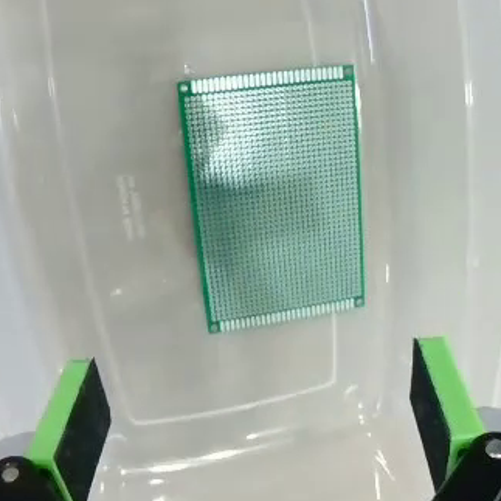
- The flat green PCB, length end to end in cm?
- 11.9 cm
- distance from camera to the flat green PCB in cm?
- 25.7 cm
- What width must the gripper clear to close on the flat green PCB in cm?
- 8.1 cm
